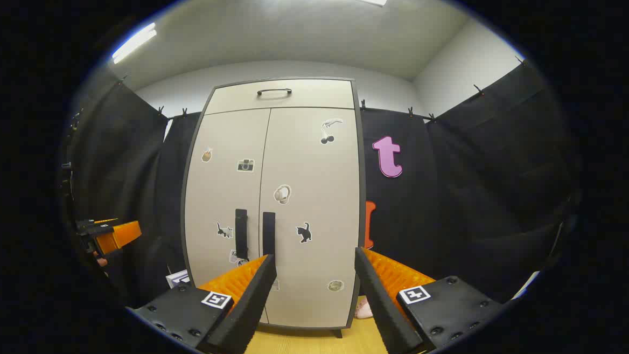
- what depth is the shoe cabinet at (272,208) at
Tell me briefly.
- The estimated depth of the shoe cabinet at (272,208) from the camera is 413 millimeters.
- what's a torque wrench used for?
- it's used to tighten bolts or nuts to a set amount of torque.
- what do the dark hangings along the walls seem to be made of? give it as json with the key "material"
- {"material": "fabric"}
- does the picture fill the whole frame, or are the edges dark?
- the edges are dark, since the wide fisheye-style view leaves black around the picture.
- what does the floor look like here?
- it's a yellowish, light wood-coloured floor.
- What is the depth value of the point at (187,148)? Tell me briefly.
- From the lens, the point at (187,148) is about 804 millimeters away.
